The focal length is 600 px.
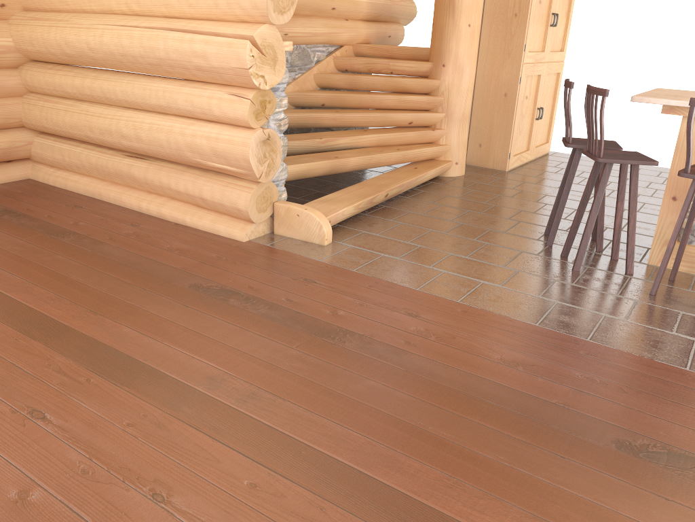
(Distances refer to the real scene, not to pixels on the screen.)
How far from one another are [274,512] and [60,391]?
128 cm

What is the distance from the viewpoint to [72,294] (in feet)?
12.3

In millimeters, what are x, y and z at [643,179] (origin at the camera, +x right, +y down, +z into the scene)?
(3774, -1044, 7685)

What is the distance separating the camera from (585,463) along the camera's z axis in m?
2.47

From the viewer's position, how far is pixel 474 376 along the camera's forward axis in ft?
10.1

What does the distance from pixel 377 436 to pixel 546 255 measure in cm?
280

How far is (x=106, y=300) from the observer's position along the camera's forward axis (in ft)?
12.1

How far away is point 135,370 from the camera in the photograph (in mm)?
2978

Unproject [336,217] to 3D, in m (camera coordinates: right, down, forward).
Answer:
(-0.09, -0.36, 5.00)

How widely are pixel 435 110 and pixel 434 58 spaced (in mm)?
582

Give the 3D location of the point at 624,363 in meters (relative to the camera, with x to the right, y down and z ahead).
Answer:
(1.50, 0.55, 3.26)

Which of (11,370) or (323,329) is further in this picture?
(323,329)

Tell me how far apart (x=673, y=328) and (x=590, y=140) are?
1.47 metres

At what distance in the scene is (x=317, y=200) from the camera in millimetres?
5295

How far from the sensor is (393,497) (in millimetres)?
2241

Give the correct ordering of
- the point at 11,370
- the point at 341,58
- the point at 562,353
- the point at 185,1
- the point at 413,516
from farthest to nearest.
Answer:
1. the point at 341,58
2. the point at 185,1
3. the point at 562,353
4. the point at 11,370
5. the point at 413,516

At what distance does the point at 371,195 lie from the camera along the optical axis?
219 inches

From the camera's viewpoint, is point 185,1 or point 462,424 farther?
point 185,1

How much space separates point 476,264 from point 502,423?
200cm

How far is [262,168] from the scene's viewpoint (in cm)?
462

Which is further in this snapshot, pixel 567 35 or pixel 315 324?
pixel 567 35

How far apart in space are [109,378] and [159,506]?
0.94 meters

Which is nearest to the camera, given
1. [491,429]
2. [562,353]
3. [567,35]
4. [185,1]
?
[491,429]
